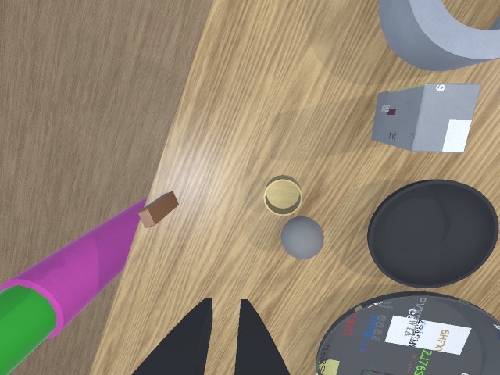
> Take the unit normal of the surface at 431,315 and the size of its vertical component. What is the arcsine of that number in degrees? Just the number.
90
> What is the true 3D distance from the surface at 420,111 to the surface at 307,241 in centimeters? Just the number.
12.6
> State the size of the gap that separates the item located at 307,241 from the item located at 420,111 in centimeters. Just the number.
8.7
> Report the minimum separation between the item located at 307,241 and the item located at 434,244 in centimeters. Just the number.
3.8
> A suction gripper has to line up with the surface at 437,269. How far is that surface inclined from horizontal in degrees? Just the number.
48
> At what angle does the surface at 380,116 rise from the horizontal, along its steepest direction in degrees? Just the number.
90
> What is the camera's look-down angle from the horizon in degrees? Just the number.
72
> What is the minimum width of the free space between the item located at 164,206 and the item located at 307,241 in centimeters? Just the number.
10.9
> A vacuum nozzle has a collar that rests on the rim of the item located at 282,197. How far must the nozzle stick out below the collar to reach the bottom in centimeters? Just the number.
1.5
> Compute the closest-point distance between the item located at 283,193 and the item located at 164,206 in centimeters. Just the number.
9.2
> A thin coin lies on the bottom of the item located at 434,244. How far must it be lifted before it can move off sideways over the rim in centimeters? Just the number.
2.3
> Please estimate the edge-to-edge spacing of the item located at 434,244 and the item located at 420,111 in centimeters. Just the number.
3.2
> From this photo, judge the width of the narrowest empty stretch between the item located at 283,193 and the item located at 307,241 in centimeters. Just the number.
0.5
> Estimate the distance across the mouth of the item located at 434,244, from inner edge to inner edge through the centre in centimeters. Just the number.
9.6
